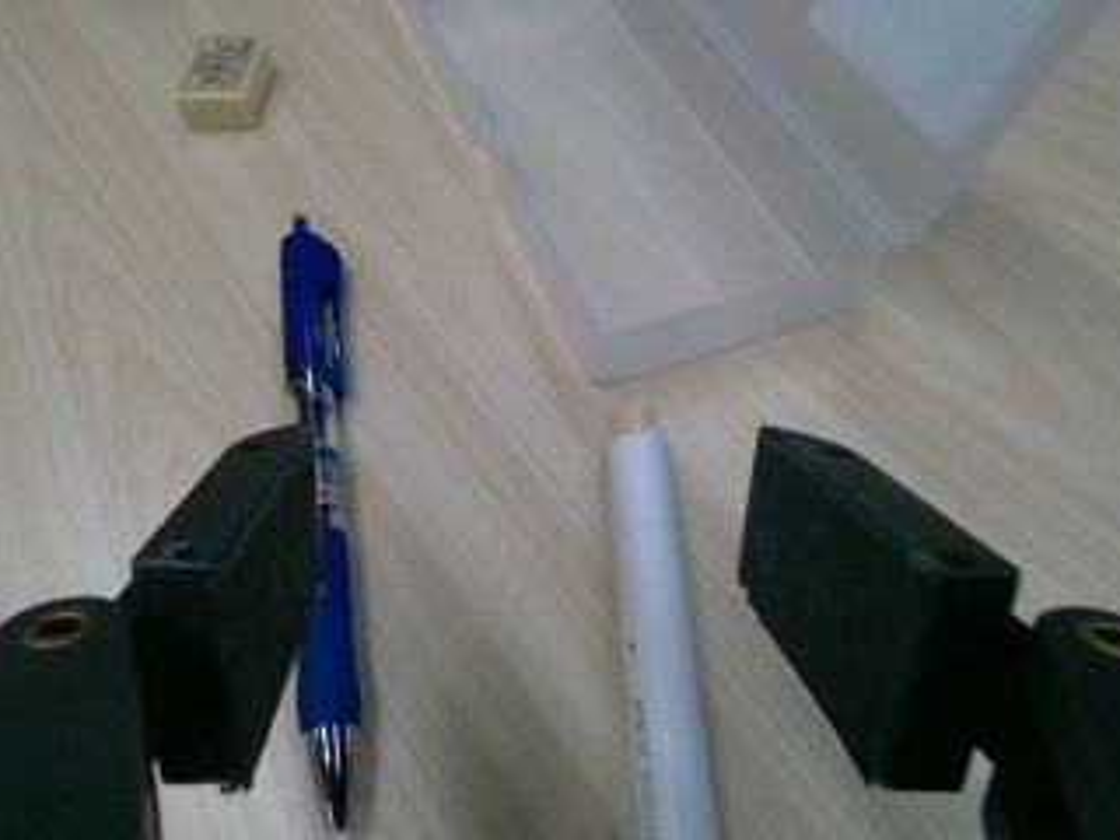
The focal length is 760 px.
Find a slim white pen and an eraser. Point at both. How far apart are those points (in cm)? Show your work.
Slim white pen: at (673, 796), depth ~ 12.5 cm
Eraser: at (218, 99), depth ~ 23.1 cm
Gap in the image plane ~ 19.3 cm
Depth gap = 23.1 - 12.5 = 10.6 cm
Total distance = sqrt(gap in the image plane**2 + depth gap**2) = sqrt(19.3**2 + 10.6**2) = 22.0 cm
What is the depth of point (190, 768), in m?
0.072
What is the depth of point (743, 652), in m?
0.145
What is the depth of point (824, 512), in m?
0.083
